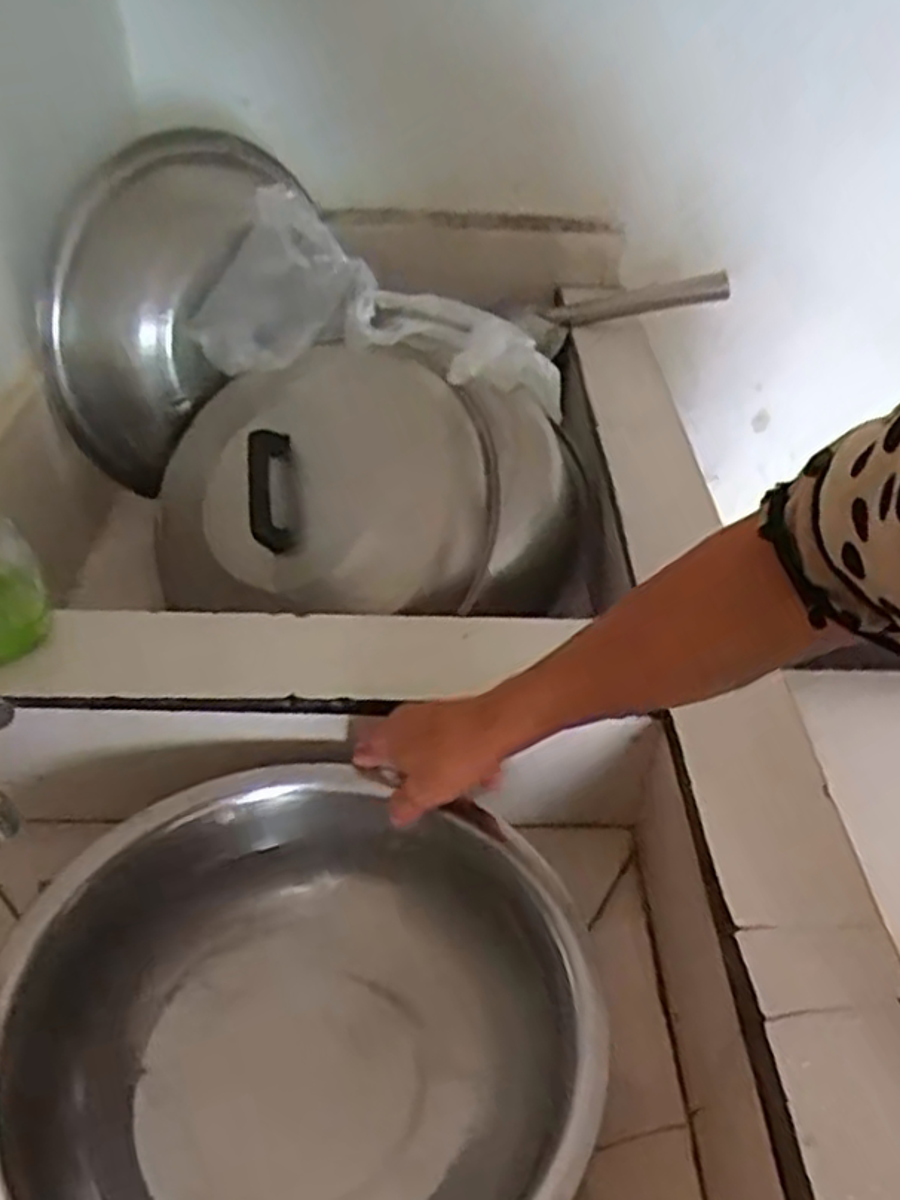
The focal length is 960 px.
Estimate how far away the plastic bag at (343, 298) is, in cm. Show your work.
Opposite edges: (237, 252), (560, 420)
Actual size ≈ 31.1 cm
Size in the image = √((560 - 237)² + (420 - 252)²) = 364 px
Distance = focal length · actual size / size in the image = 960 · 31.1 / 364 = 82.0 cm
